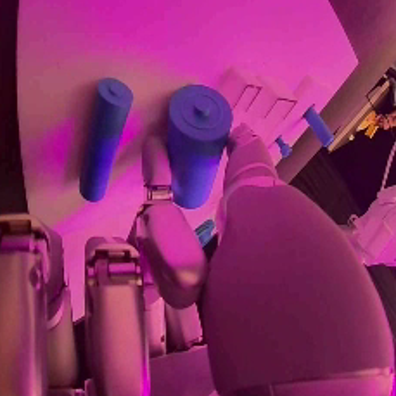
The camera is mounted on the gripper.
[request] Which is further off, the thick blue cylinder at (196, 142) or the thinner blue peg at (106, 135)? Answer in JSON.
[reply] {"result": "thick blue cylinder"}
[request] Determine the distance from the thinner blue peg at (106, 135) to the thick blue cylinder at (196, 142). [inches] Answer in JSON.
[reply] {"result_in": 1.6}
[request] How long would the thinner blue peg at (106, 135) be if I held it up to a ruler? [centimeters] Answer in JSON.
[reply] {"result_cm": 5.0}
